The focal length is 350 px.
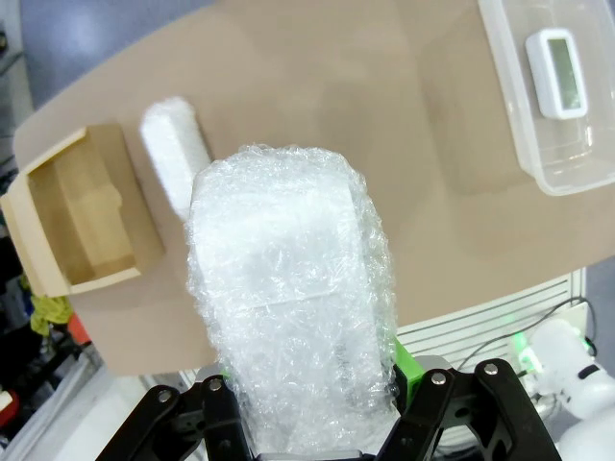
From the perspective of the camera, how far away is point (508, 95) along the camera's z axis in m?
0.41

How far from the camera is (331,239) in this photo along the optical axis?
0.09m

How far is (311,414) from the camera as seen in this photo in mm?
104

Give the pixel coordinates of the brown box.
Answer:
[78,216]

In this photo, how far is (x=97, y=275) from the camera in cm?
58.0

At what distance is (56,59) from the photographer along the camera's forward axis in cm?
132.1

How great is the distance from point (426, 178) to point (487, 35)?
245 mm

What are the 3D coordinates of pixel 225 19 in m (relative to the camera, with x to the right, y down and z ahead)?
(-0.129, -0.324, 0.443)

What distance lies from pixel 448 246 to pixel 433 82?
0.832 ft

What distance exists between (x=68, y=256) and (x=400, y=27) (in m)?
0.67

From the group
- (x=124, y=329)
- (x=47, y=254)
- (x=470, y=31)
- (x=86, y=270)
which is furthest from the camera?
(x=124, y=329)

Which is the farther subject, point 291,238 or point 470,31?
point 470,31

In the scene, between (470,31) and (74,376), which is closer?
(470,31)

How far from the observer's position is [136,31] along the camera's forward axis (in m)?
1.28

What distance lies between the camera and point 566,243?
0.50 meters

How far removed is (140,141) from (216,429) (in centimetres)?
54.0

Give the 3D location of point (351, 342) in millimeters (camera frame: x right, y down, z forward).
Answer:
(12, 31, 98)

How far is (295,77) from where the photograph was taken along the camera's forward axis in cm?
46.6
